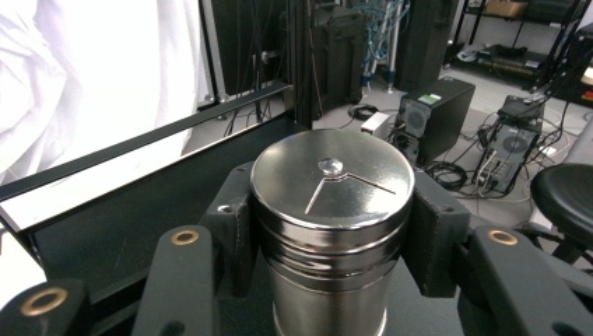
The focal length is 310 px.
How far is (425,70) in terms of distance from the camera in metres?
2.092

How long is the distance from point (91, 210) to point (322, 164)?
0.176 metres

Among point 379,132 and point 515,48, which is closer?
point 379,132

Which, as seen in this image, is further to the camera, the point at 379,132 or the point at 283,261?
the point at 379,132

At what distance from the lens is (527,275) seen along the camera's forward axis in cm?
5.5

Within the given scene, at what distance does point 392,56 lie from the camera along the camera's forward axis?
2120 mm

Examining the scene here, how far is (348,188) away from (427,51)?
2245 mm

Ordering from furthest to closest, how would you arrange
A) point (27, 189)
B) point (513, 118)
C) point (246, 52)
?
point (246, 52), point (513, 118), point (27, 189)

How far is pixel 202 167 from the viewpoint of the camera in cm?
22.6

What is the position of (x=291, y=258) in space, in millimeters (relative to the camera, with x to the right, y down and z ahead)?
(-1, 23, 76)

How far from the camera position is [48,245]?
171mm

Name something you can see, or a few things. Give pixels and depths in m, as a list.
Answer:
- shiny steel canister (333, 224): 0.068 m

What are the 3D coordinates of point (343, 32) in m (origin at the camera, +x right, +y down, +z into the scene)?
(0.267, -0.759, 1.717)

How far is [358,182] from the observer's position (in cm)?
8.0

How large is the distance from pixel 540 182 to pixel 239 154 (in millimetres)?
890

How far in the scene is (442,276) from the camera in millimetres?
76

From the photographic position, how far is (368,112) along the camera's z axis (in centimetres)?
201.3

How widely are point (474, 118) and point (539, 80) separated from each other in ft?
2.309
